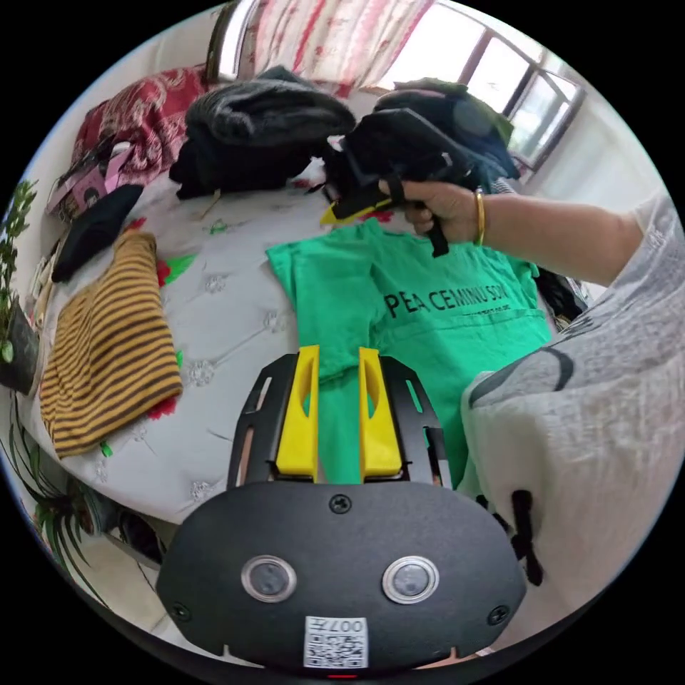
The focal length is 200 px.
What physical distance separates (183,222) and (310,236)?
353 millimetres

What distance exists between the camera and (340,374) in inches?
10.70

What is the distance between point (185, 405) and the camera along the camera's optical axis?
0.744 feet

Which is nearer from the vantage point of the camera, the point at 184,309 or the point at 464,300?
the point at 184,309

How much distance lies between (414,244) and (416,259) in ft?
0.20

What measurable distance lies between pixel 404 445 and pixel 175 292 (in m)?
0.43

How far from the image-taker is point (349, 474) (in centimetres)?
23.2

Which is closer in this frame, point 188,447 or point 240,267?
point 188,447

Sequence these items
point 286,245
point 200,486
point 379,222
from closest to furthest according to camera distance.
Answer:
point 200,486 → point 286,245 → point 379,222

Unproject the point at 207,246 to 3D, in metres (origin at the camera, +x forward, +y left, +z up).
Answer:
(0.338, 0.294, 0.220)

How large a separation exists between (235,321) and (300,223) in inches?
11.21

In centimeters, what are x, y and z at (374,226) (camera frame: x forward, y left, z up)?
(43.2, -7.4, 29.7)

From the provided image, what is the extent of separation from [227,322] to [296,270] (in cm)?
14.3

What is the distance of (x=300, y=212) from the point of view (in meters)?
0.43

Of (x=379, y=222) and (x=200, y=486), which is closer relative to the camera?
(x=200, y=486)

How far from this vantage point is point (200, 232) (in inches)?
13.79

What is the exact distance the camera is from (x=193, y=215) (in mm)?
369

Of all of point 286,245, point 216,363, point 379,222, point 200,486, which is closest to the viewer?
point 200,486

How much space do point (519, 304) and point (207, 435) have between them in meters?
0.80

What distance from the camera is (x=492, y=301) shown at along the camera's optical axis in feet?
1.43

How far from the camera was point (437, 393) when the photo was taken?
0.964 ft

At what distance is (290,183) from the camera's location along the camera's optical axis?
0.49m

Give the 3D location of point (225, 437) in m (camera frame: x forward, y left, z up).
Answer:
(0.226, 0.158, -0.116)
